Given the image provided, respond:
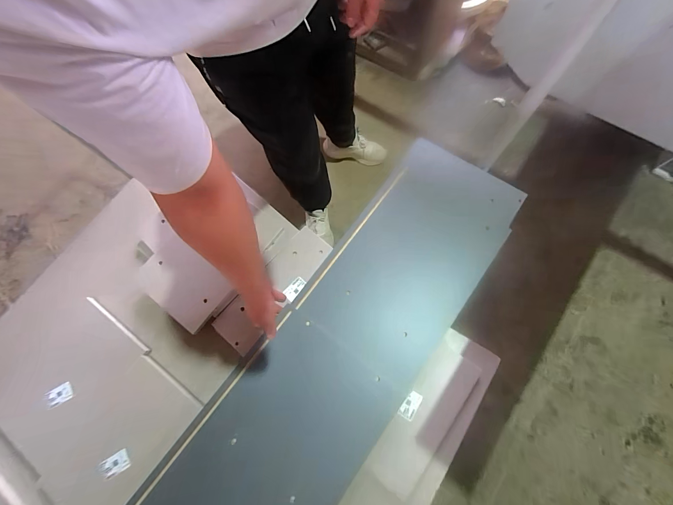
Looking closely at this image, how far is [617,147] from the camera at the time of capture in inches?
50.76

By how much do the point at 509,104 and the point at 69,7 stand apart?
5.376 feet

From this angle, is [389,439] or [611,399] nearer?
[389,439]

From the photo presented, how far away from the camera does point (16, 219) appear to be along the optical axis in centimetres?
135.4

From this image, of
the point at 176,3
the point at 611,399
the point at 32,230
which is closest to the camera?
the point at 176,3

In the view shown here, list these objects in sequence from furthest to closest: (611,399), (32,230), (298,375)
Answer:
(32,230) > (611,399) > (298,375)

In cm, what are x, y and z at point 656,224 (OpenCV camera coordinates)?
(135.3, -11.9, 125.6)

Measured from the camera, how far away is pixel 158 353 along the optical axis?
746mm

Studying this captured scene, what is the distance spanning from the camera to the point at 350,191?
131.6 cm

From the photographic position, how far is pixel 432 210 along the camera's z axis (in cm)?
81.3

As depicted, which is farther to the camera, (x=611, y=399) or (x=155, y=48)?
(x=611, y=399)

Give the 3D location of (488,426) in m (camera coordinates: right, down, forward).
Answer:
(0.544, 0.622, 1.064)

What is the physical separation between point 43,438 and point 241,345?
1.489 ft

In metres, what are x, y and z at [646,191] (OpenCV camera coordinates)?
(1.346, -0.263, 1.293)

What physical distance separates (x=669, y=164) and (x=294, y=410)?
5.860 ft

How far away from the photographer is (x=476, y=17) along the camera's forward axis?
5.065 ft

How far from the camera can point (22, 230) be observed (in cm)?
132.4

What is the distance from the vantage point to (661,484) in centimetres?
97.3

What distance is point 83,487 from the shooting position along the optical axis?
2.177 ft

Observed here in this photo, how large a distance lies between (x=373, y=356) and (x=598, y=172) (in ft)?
4.40

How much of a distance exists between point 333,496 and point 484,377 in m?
0.42

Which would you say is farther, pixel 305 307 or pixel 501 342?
pixel 501 342

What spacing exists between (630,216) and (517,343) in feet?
2.50
